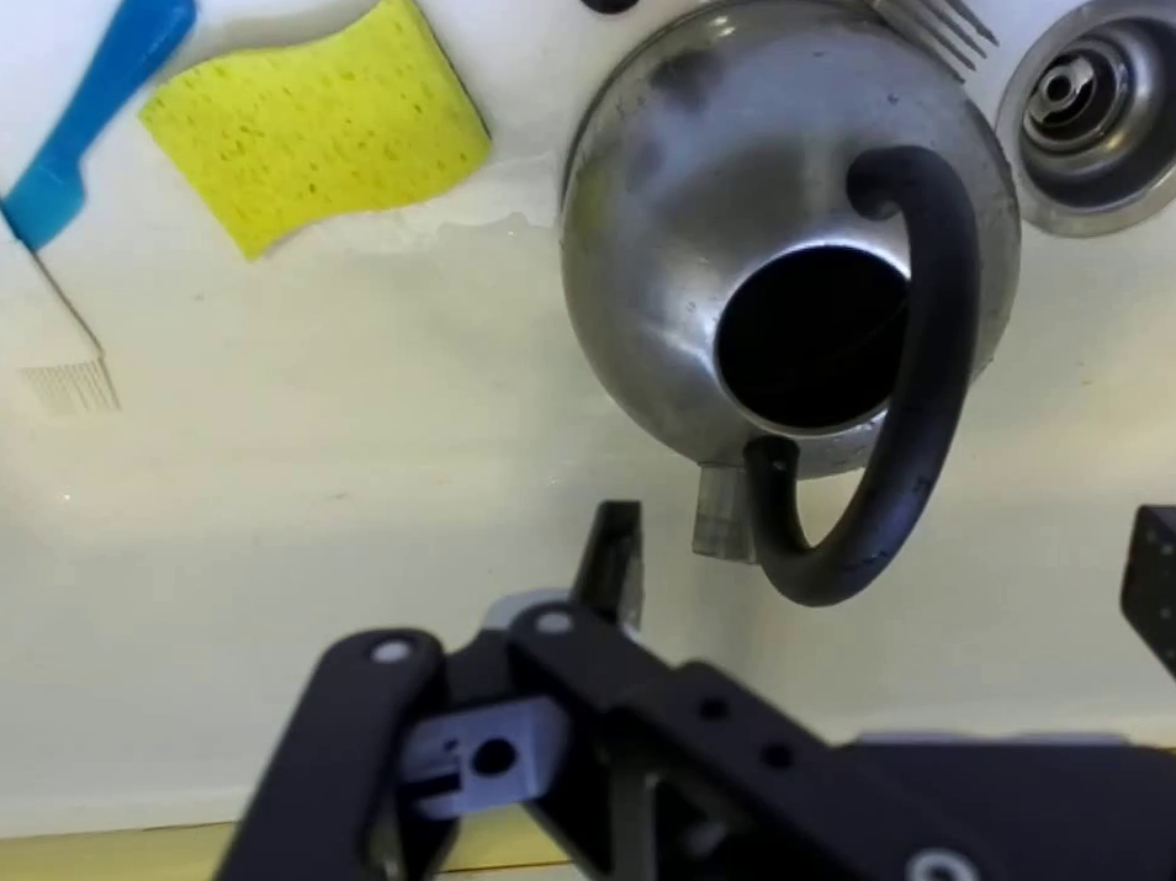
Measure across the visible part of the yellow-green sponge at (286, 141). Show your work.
True size ≈ 12.1 cm
Edge pixels: (186, 179), (458, 78)
Apparent size = √((458 − 186)² + (179 − 78)²) = 290 px
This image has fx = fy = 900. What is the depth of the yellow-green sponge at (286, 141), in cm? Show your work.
Distance from the camera = focal length × true size ÷ apparent size = 900 × 12.1 ÷ 290 = 37.6 cm
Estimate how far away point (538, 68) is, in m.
0.37
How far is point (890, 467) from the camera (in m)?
0.22
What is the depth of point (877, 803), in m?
0.07
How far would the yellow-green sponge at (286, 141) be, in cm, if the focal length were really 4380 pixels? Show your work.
Distance from the camera = focal length × true size ÷ apparent size = 4380 × 12.1 ÷ 290 = 182.8 cm
